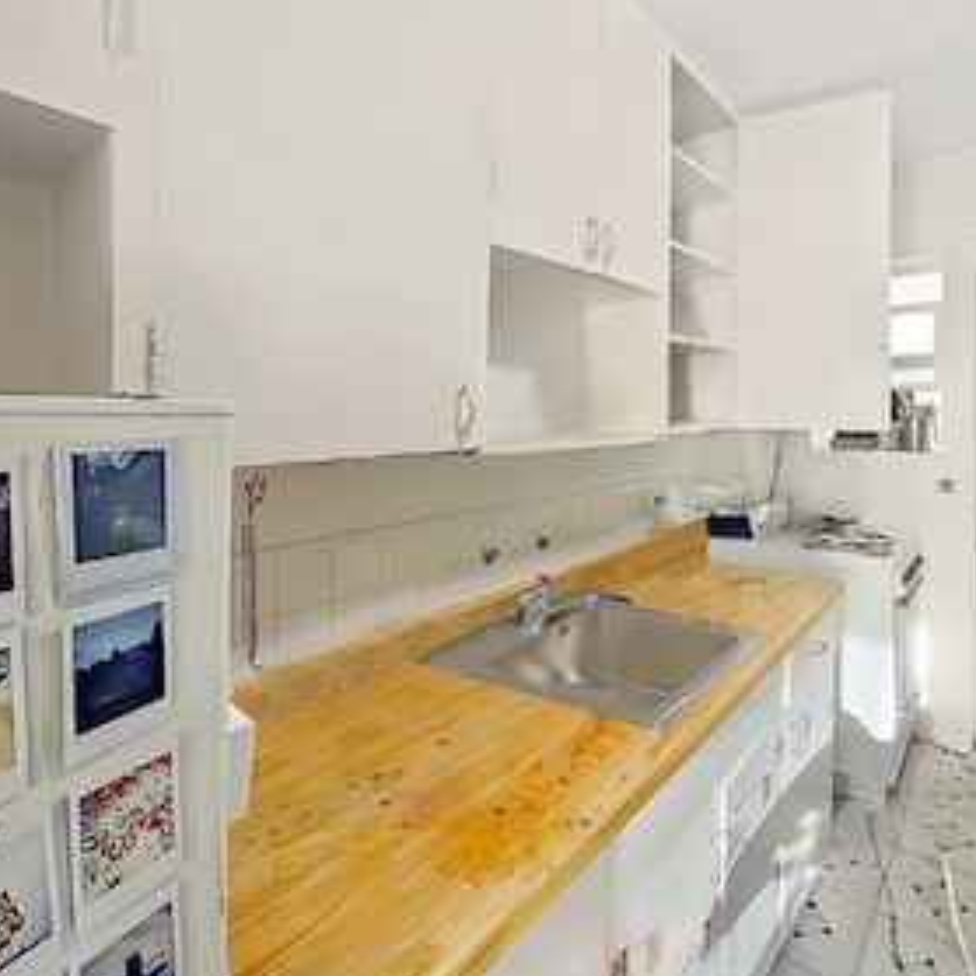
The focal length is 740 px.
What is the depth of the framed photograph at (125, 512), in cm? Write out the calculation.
Edges: (104, 442), (104, 595)
Real size ≈ 9.2 cm
Apparent size = 595 - 442 = 153 px
Distance = focal length · real size / apparent size = 740 · 9.2 / 153 = 44.5 cm
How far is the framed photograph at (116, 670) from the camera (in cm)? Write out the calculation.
Edges: (165, 593), (68, 767)
Real size ≈ 11.7 cm
Apparent size = √((165 - 68)² + (767 - 593)²) = 199 px
Distance = focal length · real size / apparent size = 740 · 11.7 / 199 = 43.5 cm
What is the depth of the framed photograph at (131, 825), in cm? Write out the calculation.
Edges: (174, 744), (78, 930)
Real size ≈ 12.5 cm
Apparent size = √((174 - 78)² + (930 - 744)²) = 209 px
Distance = focal length · real size / apparent size = 740 · 12.5 / 209 = 44.3 cm
